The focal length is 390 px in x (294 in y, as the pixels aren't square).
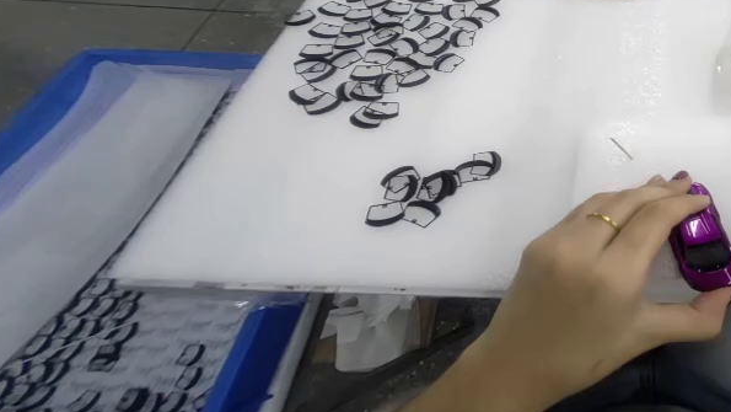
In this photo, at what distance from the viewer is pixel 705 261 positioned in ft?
0.526

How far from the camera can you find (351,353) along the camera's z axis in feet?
3.033

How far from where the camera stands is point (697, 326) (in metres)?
0.151

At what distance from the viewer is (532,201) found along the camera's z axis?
0.265m

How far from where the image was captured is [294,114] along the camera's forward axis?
0.368 metres

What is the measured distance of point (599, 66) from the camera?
0.264 m

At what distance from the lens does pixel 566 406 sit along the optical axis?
35.2 cm

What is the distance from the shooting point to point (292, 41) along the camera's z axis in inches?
15.65

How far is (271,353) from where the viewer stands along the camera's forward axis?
0.586 m
